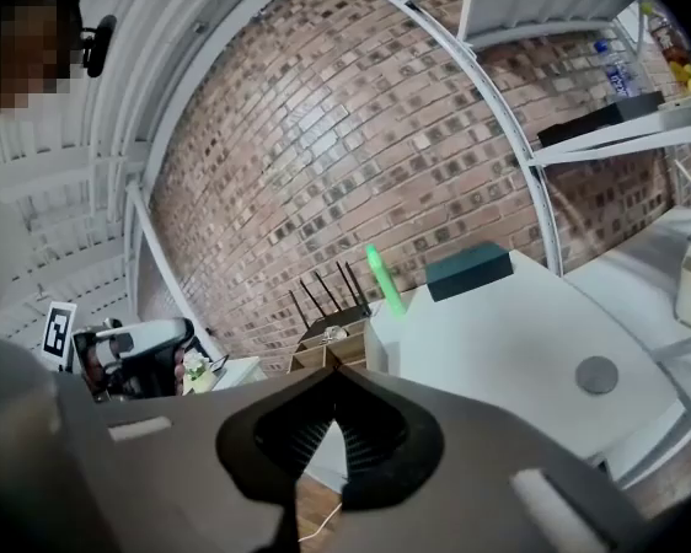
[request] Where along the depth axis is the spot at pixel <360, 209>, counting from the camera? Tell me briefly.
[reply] 25.5 inches.
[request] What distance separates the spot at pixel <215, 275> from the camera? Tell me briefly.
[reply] Close to 44.0 inches.
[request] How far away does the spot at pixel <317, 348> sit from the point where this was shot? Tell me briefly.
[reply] Estimated at 15.3 inches.
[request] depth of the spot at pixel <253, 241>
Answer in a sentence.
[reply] I'd say 34.6 inches.
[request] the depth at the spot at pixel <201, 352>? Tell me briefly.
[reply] About 55.0 inches.
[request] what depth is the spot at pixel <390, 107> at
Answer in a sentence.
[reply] It's 18.8 inches away.
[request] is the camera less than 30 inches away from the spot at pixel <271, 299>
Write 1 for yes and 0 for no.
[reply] 0
